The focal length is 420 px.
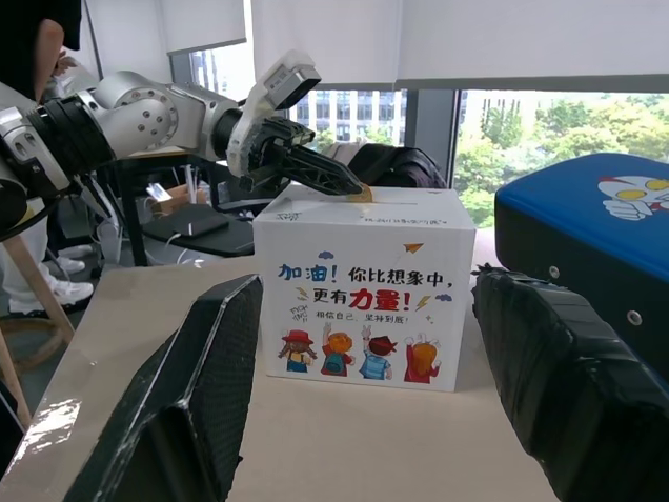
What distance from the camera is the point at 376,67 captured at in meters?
0.90

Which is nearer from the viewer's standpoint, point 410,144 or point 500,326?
point 500,326

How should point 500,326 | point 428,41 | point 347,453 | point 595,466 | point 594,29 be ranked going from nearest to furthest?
point 595,466, point 500,326, point 347,453, point 594,29, point 428,41

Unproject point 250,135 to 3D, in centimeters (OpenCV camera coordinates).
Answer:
(-6.9, -9.5, 34.1)

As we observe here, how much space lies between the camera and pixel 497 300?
91mm

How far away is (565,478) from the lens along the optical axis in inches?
2.68

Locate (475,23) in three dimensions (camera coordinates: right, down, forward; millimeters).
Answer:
(246, -395, 721)

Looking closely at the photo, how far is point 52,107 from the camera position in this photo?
31.1 cm

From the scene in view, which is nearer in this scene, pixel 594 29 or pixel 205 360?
pixel 205 360

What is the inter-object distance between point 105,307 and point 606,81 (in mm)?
724

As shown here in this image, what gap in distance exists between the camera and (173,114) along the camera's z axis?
1.140 feet

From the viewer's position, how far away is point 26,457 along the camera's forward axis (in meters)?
0.28

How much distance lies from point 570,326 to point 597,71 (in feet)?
2.23

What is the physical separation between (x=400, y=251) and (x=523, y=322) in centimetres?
21.5

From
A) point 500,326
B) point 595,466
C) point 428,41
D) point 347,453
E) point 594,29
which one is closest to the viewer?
point 595,466

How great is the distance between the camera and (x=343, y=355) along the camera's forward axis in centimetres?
32.3

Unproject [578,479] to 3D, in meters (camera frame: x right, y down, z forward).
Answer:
(0.039, 0.036, 0.066)

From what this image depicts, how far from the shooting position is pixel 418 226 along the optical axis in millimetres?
289

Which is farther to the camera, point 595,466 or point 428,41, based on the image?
point 428,41

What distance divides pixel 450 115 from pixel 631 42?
415mm

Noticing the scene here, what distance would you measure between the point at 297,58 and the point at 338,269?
0.17 meters

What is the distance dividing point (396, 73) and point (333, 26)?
0.655ft

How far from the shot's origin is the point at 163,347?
69 millimetres
